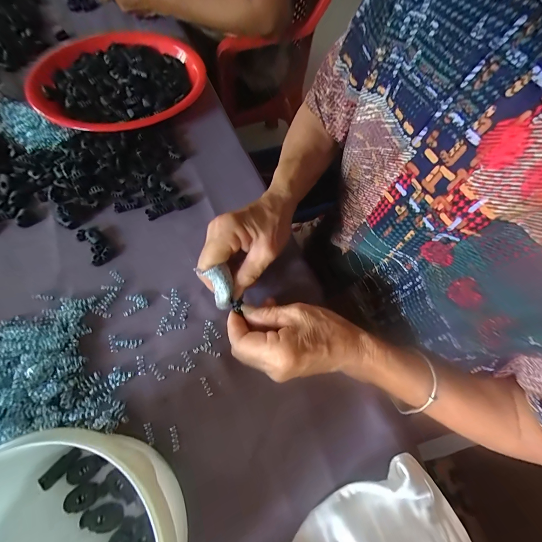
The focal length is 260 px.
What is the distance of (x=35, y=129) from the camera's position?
1.147ft

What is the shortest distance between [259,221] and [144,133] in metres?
0.255

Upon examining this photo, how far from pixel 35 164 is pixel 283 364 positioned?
1.322 ft

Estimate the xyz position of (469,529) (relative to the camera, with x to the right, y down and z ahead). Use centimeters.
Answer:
(43.6, 56.6, 56.0)

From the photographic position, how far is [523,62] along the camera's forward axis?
0.131 m

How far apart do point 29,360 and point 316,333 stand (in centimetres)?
25.9

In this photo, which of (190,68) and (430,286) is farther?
(190,68)

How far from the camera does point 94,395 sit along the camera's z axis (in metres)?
0.232

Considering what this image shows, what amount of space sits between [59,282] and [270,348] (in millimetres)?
249

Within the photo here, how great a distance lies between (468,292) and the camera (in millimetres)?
186

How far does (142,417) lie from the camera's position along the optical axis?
23.0cm

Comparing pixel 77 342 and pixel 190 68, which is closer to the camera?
pixel 77 342

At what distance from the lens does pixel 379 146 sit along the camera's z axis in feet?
0.772

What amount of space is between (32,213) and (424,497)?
1.625ft

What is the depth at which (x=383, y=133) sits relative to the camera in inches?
8.89

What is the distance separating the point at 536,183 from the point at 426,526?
0.820 feet

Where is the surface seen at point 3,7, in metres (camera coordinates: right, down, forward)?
(-0.487, -0.480, 0.466)

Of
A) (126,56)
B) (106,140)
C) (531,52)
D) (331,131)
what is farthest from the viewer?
(126,56)

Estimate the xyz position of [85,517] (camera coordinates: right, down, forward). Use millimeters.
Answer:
(-141, 187, 194)

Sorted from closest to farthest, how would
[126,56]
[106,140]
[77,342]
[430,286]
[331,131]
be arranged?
[430,286] < [77,342] < [331,131] < [106,140] < [126,56]

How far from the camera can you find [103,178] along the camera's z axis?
0.327m

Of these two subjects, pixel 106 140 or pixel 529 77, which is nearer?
pixel 529 77

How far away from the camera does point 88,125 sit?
0.343m
